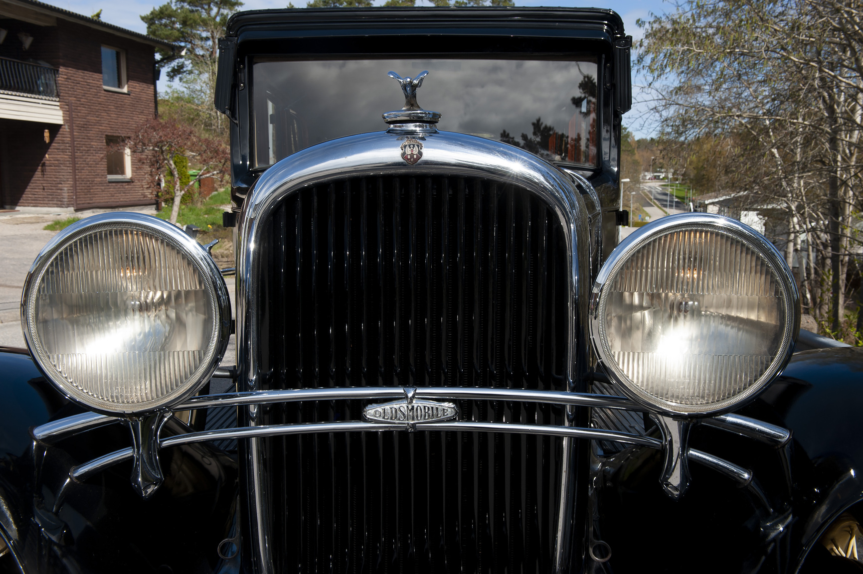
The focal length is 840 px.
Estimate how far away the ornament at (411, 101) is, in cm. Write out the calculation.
Edge pixels: (382, 115), (441, 115)
Real size ≈ 9.4 cm
Size in the image = 441 − 382 = 59 px
Depth = focal length × real size / size in the image = 840 × 9.4 / 59 = 133.8 cm
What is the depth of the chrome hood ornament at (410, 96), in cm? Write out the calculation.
Edge pixels: (382, 115), (441, 115)
Real size ≈ 9.4 cm
Size in the image = 441 − 382 = 59 px
Depth = focal length × real size / size in the image = 840 × 9.4 / 59 = 133.8 cm
